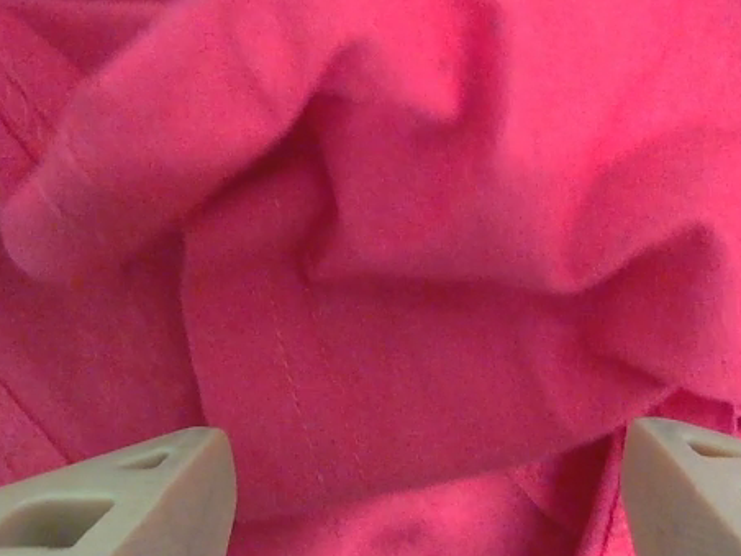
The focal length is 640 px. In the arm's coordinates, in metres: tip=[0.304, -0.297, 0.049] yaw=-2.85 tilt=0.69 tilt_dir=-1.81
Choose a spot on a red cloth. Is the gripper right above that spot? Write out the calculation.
Red cloth: pixel (409, 158)
Going straight down, the gripper lands at: (379, 426)
Error right in the picture ≈ 0.001 m
Error up in the picture ≈ 0.046 m
Picture right, in the arm's axes = (cos(yaw), sin(yaw)) = (cos(-2.85), sin(-2.85)) = (-0.958, -0.287)
Picture up, in the arm's axes = (-sin(yaw), cos(yaw)) = (0.287, -0.958)
Move = error right * picture right + error up * picture up = 0.001 * (-0.958, -0.287) + 0.046 * (0.287, -0.958) = (0.012, -0.044) m
Target = tip + move = (0.304, -0.297) + (0.012, -0.044) = (0.316, -0.341) m
Length of the move = sqrt(0.012^2 + (-0.044)^2) = 0.046 m
Lined up (within 0.02 m)? 0.046 >= 0.02, so no
